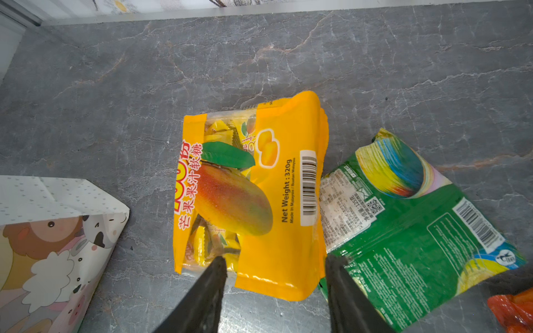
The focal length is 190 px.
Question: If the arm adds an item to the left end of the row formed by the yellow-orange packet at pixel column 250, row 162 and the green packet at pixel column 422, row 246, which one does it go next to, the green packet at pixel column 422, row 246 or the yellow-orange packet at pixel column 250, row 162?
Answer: the yellow-orange packet

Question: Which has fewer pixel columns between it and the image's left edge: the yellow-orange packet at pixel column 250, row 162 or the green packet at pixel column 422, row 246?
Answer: the yellow-orange packet

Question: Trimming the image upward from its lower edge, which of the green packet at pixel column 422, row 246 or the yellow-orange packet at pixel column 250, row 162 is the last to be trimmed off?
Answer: the yellow-orange packet

